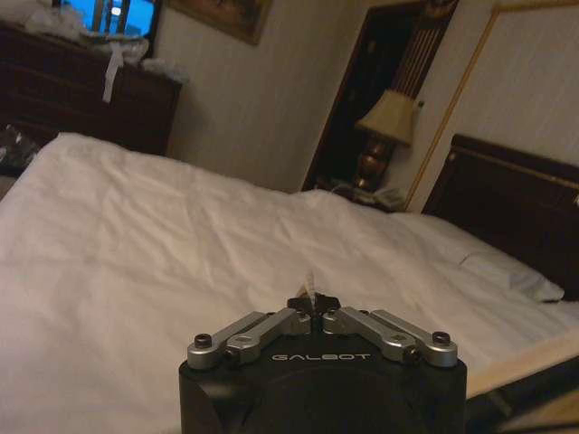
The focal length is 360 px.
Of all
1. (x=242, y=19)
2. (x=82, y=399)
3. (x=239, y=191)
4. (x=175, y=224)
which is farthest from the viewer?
(x=242, y=19)

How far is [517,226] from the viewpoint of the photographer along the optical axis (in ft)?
6.177

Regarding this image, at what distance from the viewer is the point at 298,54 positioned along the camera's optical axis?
11.487 ft

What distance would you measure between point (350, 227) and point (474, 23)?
75.60 inches

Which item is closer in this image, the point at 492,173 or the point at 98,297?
the point at 98,297

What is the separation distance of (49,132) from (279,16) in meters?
2.191

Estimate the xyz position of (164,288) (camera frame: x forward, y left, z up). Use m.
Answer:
(0.666, 0.238, -0.126)

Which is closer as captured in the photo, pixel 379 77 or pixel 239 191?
pixel 239 191

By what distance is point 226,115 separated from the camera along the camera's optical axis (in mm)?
3487

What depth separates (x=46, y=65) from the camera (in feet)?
7.814

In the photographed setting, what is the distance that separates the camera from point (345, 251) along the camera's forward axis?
126.6 cm

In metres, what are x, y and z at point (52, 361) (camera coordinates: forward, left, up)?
(0.456, 0.309, -0.181)

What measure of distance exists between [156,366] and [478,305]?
0.919m

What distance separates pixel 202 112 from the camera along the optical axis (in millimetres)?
3387

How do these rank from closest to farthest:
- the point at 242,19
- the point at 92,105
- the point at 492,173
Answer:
1. the point at 492,173
2. the point at 92,105
3. the point at 242,19

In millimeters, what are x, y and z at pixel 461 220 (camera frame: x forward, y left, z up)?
(2182, -1049, 9)

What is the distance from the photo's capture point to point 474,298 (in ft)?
3.591

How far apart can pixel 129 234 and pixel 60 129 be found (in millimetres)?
2269

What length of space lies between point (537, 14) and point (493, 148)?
0.800m

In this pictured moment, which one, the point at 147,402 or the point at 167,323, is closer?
the point at 147,402

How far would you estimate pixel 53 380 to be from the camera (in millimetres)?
434

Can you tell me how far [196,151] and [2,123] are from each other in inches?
59.81

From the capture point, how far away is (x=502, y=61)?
2169 millimetres
